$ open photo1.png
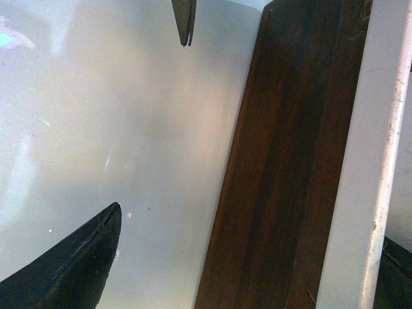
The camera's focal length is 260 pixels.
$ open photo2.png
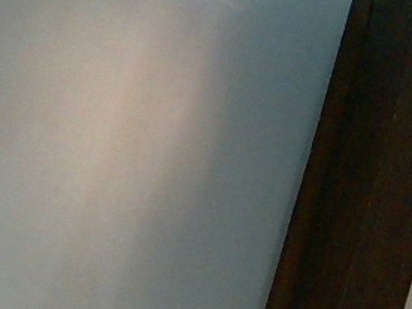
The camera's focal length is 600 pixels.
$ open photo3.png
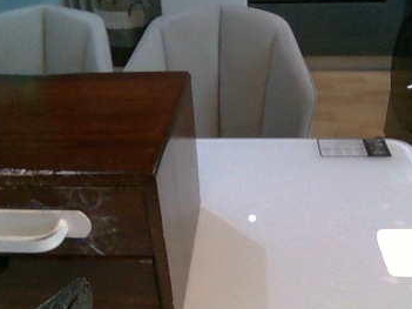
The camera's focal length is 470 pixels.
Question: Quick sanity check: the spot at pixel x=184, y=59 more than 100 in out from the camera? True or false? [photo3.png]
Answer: false

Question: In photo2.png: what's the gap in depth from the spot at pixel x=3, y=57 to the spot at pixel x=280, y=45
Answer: It's 3.6 in farther away.

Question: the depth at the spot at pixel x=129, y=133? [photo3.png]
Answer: 18.8 in from the camera.

